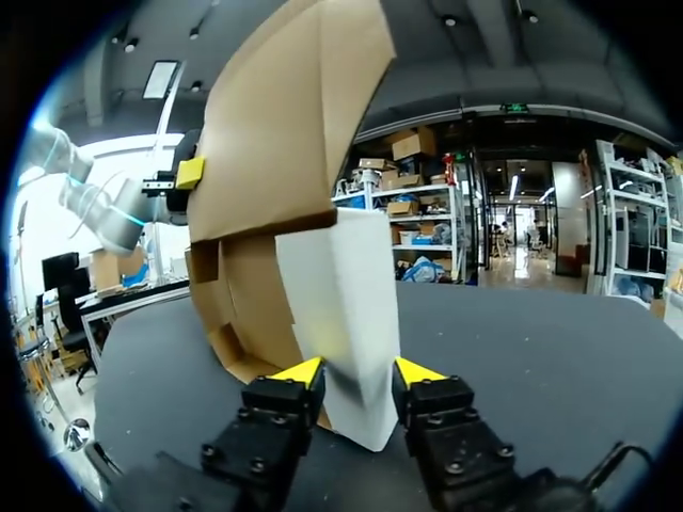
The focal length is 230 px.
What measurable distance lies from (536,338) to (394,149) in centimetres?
295.8

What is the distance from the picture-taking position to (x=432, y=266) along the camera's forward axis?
236.2cm

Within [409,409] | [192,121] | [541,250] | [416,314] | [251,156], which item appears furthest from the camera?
[541,250]

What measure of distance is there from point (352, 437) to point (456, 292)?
42.3cm

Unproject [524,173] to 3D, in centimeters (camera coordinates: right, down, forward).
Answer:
(419.4, -248.0, 399.7)

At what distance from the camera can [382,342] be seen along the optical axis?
0.105 meters

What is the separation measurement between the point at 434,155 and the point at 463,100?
0.932 meters

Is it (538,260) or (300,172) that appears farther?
(538,260)

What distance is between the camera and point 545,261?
4.058 metres

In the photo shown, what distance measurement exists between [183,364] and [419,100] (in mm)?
3310

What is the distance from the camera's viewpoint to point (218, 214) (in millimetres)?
127

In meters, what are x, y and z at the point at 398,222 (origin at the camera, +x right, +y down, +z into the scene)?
(0.562, -0.666, 2.878)

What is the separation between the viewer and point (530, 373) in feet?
0.517

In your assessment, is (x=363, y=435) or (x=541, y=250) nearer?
(x=363, y=435)

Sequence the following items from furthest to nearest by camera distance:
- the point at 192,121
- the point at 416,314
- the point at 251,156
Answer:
the point at 192,121, the point at 416,314, the point at 251,156

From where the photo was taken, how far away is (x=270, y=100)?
0.282 feet

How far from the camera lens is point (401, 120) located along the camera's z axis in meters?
2.718

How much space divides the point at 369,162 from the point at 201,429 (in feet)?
9.918

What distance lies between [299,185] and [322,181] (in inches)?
0.48

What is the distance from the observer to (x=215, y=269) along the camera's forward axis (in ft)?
0.690

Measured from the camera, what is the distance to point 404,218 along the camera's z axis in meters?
2.641

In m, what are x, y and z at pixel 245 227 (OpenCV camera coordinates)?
(-0.059, -0.024, 0.109)

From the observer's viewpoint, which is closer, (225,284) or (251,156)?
(251,156)
